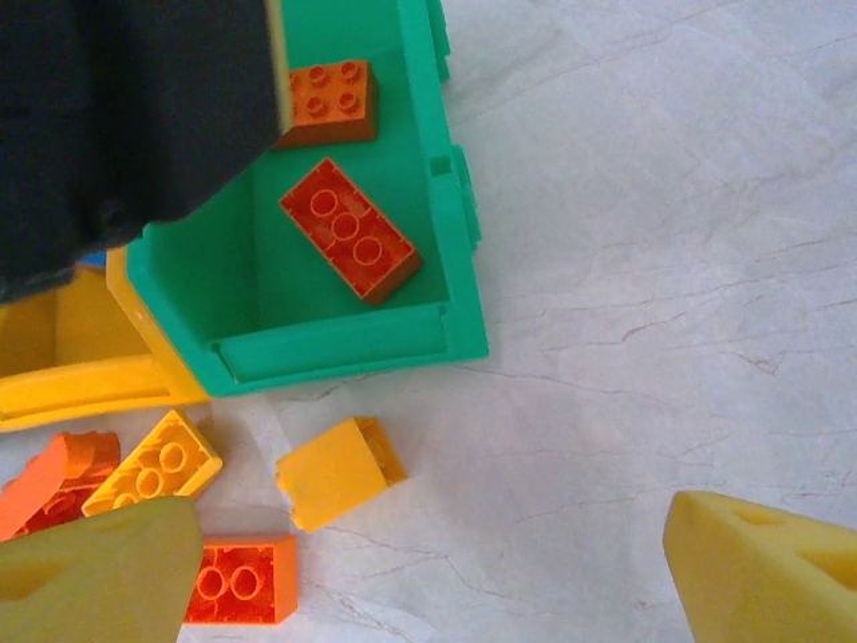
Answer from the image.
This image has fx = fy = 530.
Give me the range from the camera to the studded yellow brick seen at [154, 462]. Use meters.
0.240 meters.
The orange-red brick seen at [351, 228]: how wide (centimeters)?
3.1 centimeters.
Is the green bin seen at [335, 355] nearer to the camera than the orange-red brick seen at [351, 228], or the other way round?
The green bin.
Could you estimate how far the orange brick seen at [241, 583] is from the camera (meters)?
0.220 meters.
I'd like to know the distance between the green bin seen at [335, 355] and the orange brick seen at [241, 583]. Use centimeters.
10.7 centimeters.
